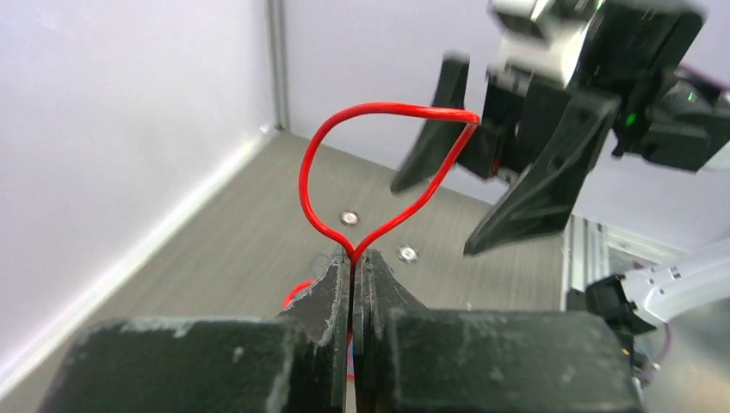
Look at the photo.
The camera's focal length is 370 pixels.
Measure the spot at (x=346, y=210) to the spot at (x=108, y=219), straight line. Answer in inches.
My estimate is 16.5 in.
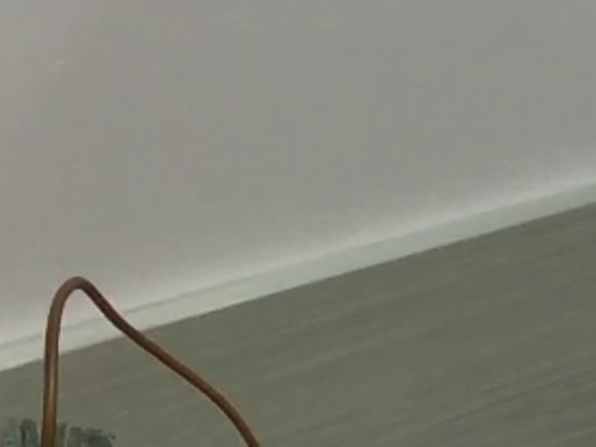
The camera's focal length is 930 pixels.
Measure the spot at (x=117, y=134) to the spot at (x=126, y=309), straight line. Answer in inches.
My estimate is 6.6 in.
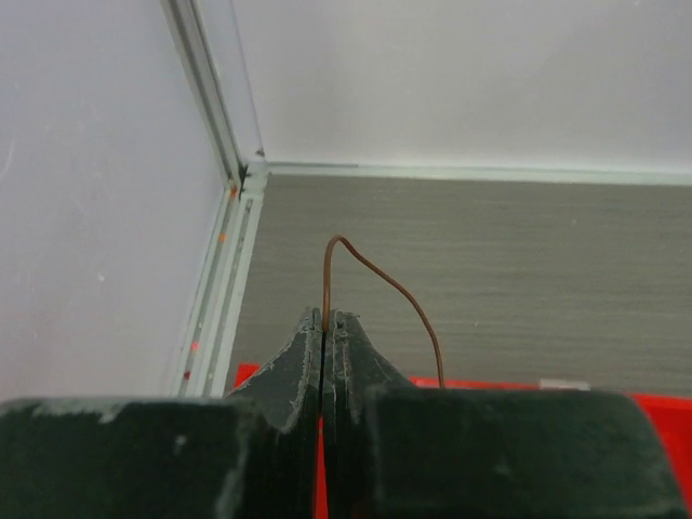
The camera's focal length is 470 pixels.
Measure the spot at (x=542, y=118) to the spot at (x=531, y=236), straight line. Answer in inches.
My estimate is 6.1 in.
